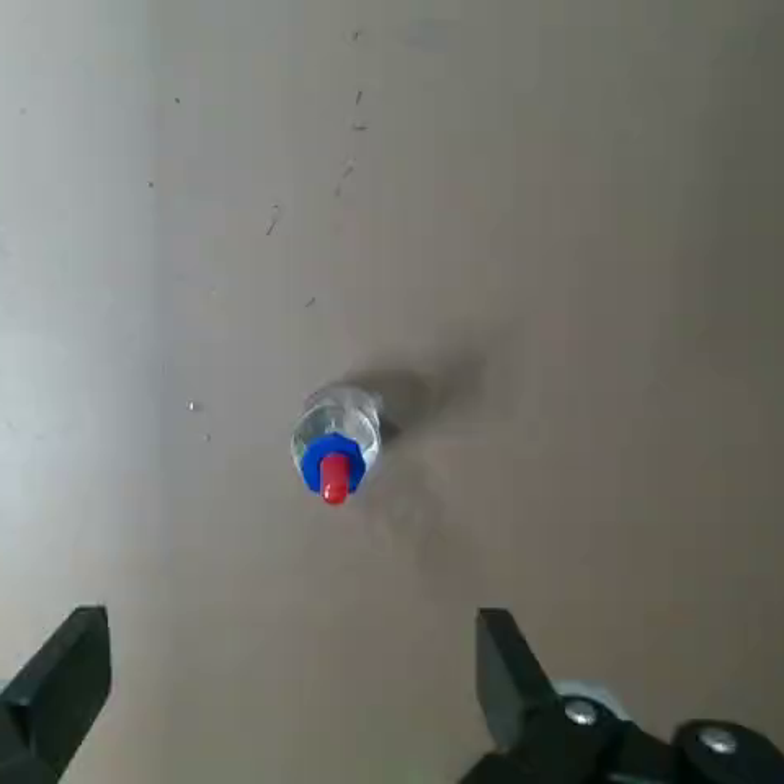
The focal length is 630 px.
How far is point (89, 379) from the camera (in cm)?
45.4
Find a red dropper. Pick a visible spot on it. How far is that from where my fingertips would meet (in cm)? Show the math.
Where the fingertips would meet: pixel (297, 616), depth ~ 15.6 cm
Red dropper: pixel (335, 469), depth ~ 34.2 cm
Forward = object depth - fingertip depth = 34.2 - 15.6 = 18.6 cm
Right of the fingertips ~ 1.0 cm
Down from the fingertips ~ -1.4 cm
Total distance = sqrt(forward**2 + right**2 + down**2) = sqrt(18.6**2 + 1.0**2 + (-1.4)**2) = 18.7 cm
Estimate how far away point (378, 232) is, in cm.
42.4
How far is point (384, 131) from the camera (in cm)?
41.0
